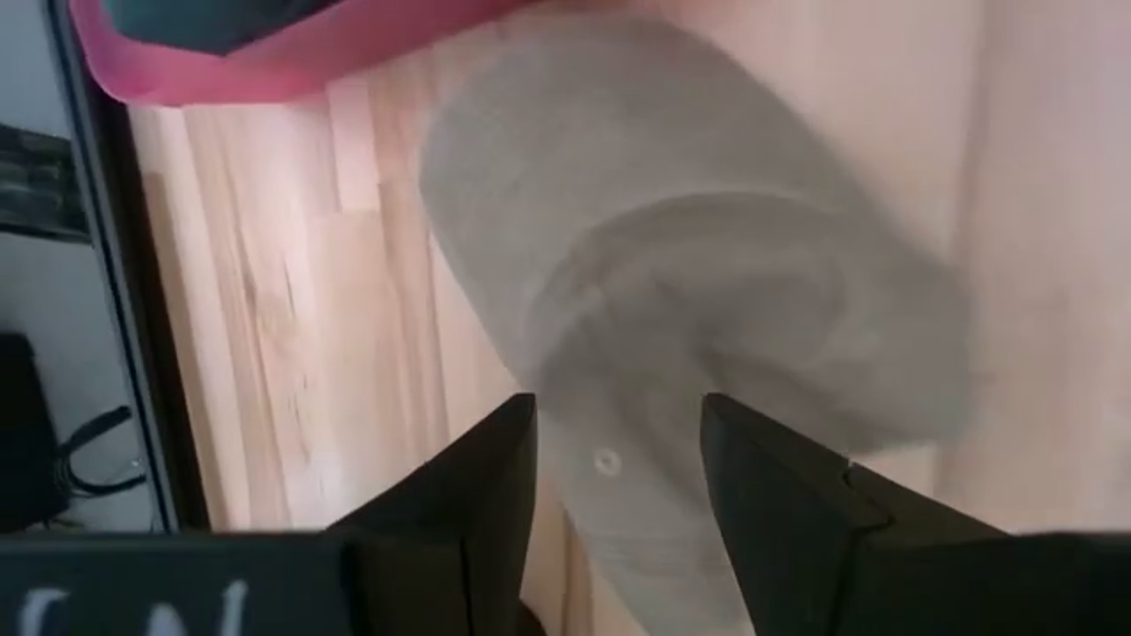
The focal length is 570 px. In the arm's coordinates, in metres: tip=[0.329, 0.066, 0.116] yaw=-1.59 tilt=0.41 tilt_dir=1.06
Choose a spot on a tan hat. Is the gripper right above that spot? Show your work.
Tan hat: pixel (709, 302)
Spot straight below the gripper: (690, 349)
Gap right in the image ≈ 0.005 m
Gap up in the image ≈ 0.014 m
Image right, in the arm's axes = (cos(yaw), sin(yaw)) = (cos(-1.59), sin(-1.59)) = (-0.019, -1.000)
Image up, in the arm's axes = (-sin(yaw), cos(yaw)) = (1.000, -0.019)
Move = gap right * image right + gap up * image up = 0.005 * (-0.019, -1.000) + 0.014 * (1.000, -0.019) = (0.014, -0.005) m
Target = tip + move = (0.329, 0.066) + (0.014, -0.005) = (0.343, 0.061) m
Length of the move = sqrt(0.014^2 + (-0.005)^2) = 0.015 m
Lined up (within 0.02 m)? 0.015 < 0.02, so yes
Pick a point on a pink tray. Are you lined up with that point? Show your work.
Pink tray: pixel (265, 64)
Spot straight below the gripper: (690, 349)
Gap right in the image ≈ -0.160 m
Gap up in the image ≈ 0.100 m
Image right, in the arm's axes = (cos(yaw), sin(yaw)) = (cos(-1.59), sin(-1.59)) = (-0.019, -1.000)
Image up, in the arm's axes = (-sin(yaw), cos(yaw)) = (1.000, -0.019)
Move = gap right * image right + gap up * image up = -0.160 * (-0.019, -1.000) + 0.100 * (1.000, -0.019) = (0.103, 0.158) m
Target = tip + move = (0.329, 0.066) + (0.103, 0.158) = (0.432, 0.224) m
Length of the move = sqrt(0.103^2 + 0.158^2) = 0.189 m
Lined up (within 0.02 m)? 0.189 >= 0.02, so no
